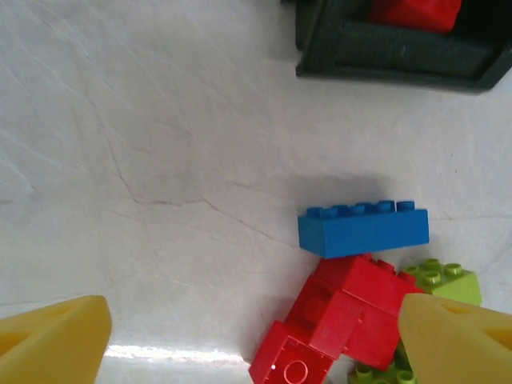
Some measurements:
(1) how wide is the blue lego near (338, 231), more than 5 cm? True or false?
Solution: False
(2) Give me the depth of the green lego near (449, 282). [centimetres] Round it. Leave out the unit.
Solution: 17
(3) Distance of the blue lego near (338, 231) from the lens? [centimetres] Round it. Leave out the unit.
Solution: 16
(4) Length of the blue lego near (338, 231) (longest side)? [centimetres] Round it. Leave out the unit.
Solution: 7
